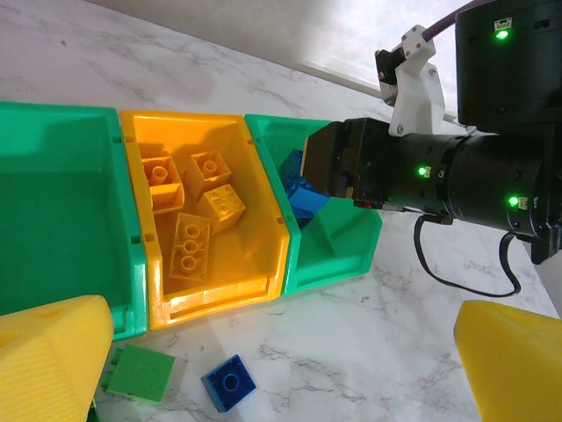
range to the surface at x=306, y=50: 58.6 cm
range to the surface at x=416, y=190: 23.4 cm
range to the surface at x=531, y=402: 6.8 cm
